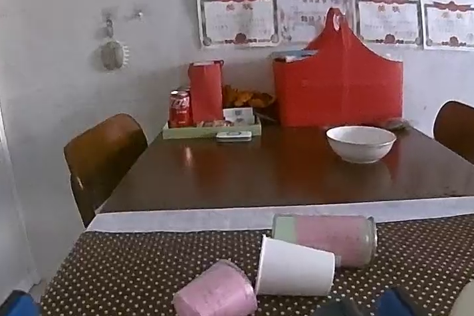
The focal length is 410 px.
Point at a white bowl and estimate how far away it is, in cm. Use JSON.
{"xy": [373, 147], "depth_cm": 87.5}
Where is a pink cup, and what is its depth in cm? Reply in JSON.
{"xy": [218, 297], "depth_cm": 41.4}
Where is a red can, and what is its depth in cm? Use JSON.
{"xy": [181, 96], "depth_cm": 129.5}
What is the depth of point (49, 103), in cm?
150.7
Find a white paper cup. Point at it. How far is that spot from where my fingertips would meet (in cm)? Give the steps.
Where the fingertips would meet: at (203, 283), depth ≈ 13.1 cm
White paper cup: at (292, 270), depth ≈ 45.4 cm
Ahead = object depth − fingertip depth = 45.4 − 13.1 = 32.3 cm
Right of the fingertips ≈ 10.1 cm
Down from the fingertips ≈ 7.2 cm
Straight-line distance = √(ahead² + right² + down²) = √(32.3² + 10.1² + 7.2²) = 34.6 cm
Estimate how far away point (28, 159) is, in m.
1.596
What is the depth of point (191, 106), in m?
1.318
